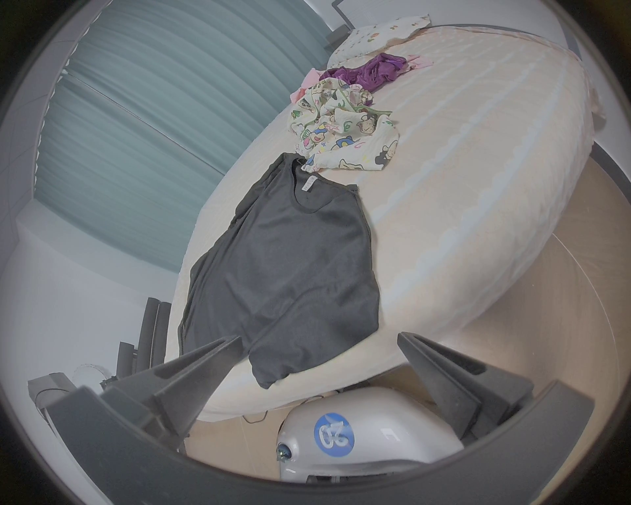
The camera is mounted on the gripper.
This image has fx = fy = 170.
the surface at 389,307 camera range: 0.145 m
closer one (the surface at 403,203, the surface at 208,134): The surface at 403,203
true distance the surface at 389,307 to the surface at 462,265: 0.077 m
